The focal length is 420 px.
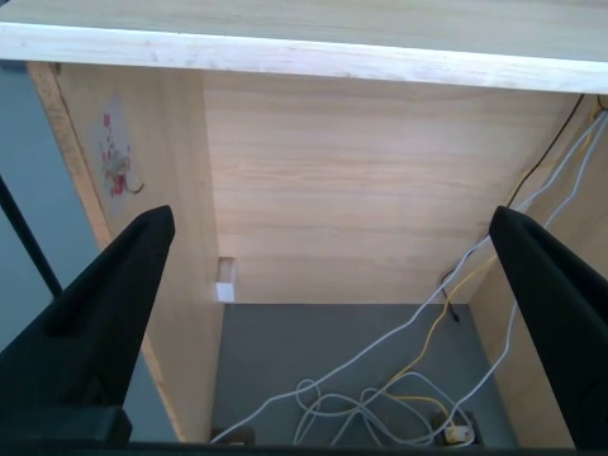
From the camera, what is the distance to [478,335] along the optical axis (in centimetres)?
116.7

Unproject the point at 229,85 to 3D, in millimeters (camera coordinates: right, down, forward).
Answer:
(-128, -244, 726)

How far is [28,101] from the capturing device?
1.361 m

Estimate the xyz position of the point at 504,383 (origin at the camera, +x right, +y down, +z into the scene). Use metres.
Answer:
(0.515, 0.400, 1.059)

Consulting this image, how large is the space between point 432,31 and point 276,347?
3.182ft

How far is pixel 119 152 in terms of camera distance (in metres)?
0.352

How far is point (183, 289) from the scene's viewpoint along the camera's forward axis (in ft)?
2.014

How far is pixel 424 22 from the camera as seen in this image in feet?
0.841

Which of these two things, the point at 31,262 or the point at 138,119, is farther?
the point at 31,262

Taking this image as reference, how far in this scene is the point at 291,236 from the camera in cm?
100.0

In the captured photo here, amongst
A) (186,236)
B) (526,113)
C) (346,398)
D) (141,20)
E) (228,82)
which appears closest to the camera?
(141,20)

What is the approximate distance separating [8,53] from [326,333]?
3.320 feet

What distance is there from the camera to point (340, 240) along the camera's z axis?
102.4 cm

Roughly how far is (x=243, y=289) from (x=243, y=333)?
0.118 meters

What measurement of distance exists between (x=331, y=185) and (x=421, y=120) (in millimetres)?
224

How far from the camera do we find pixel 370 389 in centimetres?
105.5

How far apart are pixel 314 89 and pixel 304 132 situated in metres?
0.089

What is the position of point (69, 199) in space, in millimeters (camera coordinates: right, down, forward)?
(-661, -78, 1173)

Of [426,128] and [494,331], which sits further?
[494,331]

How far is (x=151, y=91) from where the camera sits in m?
0.435

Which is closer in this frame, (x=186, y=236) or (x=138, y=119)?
(x=138, y=119)

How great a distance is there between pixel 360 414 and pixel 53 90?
3.222ft

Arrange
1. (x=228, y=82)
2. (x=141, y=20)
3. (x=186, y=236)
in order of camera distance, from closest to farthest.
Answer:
(x=141, y=20) < (x=186, y=236) < (x=228, y=82)
